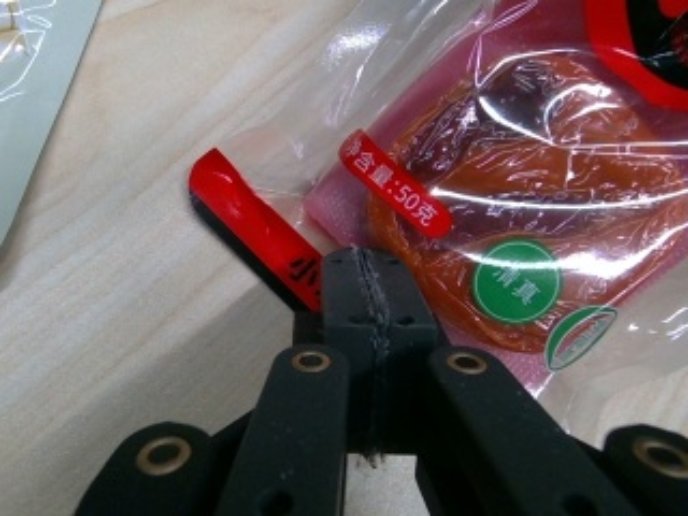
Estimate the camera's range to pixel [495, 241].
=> roughly 9.2 centimetres
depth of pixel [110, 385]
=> roughly 9.8 centimetres
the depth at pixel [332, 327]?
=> roughly 7.2 centimetres
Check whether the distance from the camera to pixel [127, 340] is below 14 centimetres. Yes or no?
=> yes
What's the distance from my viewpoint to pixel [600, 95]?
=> roughly 10.1 centimetres
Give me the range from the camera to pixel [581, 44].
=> roughly 10.1 centimetres
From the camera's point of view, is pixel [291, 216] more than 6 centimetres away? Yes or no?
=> yes
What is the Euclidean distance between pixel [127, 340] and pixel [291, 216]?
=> roughly 4.9 centimetres
